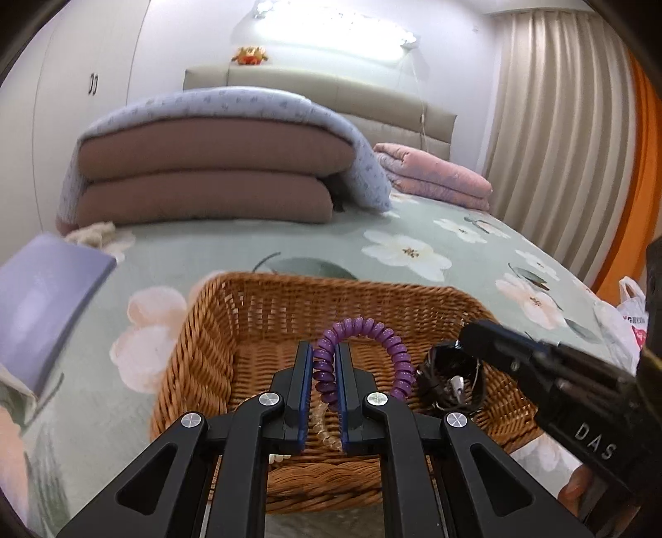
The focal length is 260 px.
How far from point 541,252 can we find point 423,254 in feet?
2.822

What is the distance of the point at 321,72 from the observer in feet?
3.872

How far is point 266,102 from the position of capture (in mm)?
406

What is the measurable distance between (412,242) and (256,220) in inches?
13.70

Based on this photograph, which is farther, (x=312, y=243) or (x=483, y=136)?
(x=483, y=136)

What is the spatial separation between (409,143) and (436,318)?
5.405 feet

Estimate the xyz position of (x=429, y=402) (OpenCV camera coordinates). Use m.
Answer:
(0.083, 0.096, 0.180)

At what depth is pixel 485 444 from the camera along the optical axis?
0.168ft

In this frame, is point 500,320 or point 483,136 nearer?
point 500,320

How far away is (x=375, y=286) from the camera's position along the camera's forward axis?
9.76 inches

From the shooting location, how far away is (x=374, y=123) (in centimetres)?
139.8

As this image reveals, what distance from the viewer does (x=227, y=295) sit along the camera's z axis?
0.219 meters

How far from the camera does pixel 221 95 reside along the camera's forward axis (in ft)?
1.219

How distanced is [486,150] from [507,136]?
1.003ft

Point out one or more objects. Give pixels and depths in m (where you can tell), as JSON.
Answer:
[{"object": "purple coil bracelet", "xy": [372, 331]}, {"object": "wicker basket", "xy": [207, 352], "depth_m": 0.168}]

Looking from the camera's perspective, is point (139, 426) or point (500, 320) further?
point (500, 320)

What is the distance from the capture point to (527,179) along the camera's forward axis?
4.289 ft

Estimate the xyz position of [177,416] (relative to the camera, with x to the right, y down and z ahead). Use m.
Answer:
(-0.080, 0.071, 0.107)
